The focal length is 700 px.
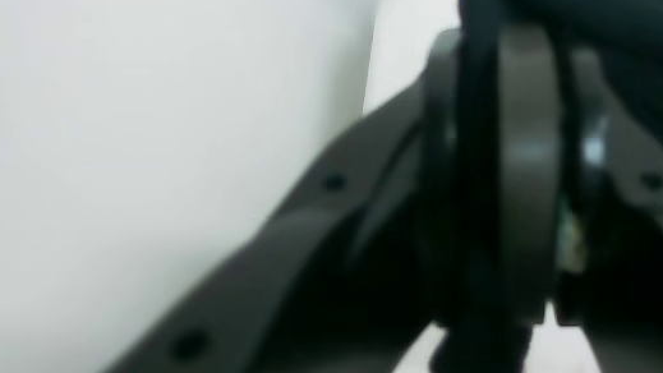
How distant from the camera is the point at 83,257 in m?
0.620

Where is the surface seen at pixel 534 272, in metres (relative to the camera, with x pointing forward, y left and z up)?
(0.094, -0.028, -0.012)

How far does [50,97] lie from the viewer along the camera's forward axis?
0.618 meters

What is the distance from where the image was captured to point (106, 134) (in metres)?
0.642

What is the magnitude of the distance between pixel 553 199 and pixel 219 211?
614 mm

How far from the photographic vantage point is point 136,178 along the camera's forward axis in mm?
654

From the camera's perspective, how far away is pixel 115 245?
2.085ft

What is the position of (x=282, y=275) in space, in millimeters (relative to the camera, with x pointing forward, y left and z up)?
(75, 4, -9)

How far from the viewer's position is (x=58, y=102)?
2.042ft

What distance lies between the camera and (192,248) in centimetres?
67.2

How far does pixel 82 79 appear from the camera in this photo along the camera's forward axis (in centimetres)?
63.5

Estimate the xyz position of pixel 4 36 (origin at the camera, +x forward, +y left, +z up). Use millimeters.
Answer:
(600, 243, 118)

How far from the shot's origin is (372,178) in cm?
9.1

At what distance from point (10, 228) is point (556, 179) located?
1.855 feet

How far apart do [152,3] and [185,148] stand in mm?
138
